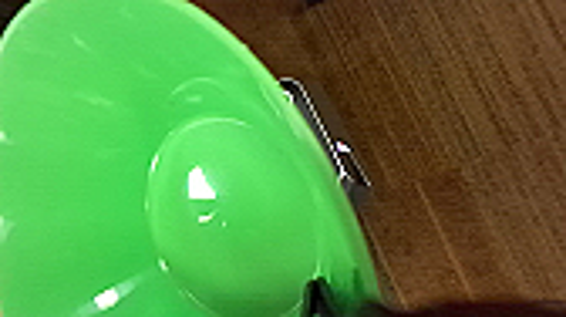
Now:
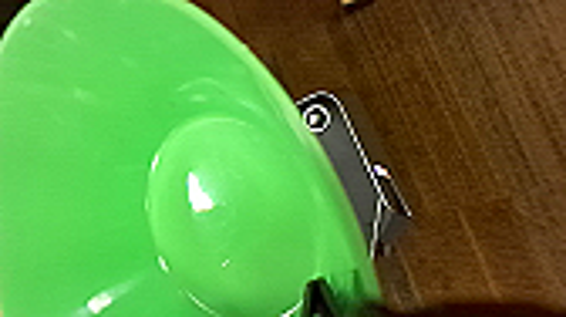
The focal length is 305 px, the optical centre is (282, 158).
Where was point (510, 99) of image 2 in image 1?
[454, 79]
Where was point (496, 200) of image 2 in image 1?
[447, 171]
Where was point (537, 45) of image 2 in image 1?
[473, 31]
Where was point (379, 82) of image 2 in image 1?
[340, 69]
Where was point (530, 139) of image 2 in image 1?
[472, 115]
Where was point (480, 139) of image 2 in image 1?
[431, 117]
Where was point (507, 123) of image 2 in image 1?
[452, 101]
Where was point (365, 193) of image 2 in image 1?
hidden
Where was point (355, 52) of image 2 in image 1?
[317, 41]
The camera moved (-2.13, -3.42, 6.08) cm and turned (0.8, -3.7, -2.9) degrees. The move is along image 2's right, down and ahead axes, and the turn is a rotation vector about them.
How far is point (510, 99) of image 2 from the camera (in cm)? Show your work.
Match in image 1: (454, 79)
Lens distortion: small
Without the rotation = (454, 79) rotated by (-0.8, 3.7, 2.9) degrees = (484, 90)
Parallax in x = 484 − 510 = -26 px
Pixels from centre = 484 − 282 = 202 px
Depth = (focal length × move right − pixels from centre × move ahead) ÷ parallax = (305 × (-2.13) − 202 × 6.08) ÷ (-26) = (-649.65 − 1228.16) ÷ (-26) = -1877.81 ÷ (-26) = 72.2 cm
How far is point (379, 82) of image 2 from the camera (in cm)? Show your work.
Match in image 1: (340, 69)
Lens distortion: small
Without the rotation = (340, 69) rotated by (-0.8, 3.7, 2.9) degrees = (365, 76)
Parallax in x = 365 − 379 = -14 px
Pixels from centre = 365 − 282 = 83 px
Depth = (focal length × move right − pixels from centre × move ahead) ÷ parallax = (305 × (-2.13) − 83 × 6.08) ÷ (-14) = (-649.65 − 504.64) ÷ (-14) = -1154.29 ÷ (-14) = 82.4 cm
